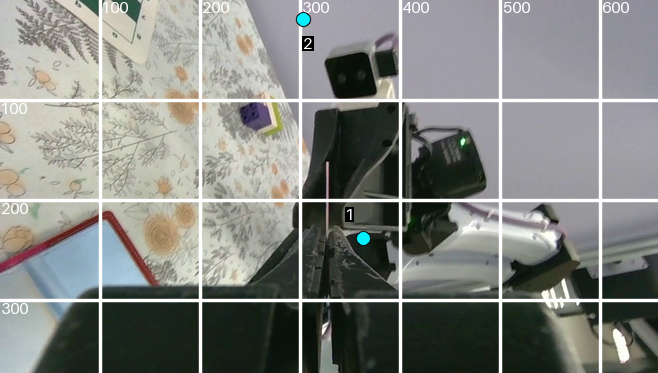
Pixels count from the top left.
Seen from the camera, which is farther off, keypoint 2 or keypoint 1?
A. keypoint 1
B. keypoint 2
B.
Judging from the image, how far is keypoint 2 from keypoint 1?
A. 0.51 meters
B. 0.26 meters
A.
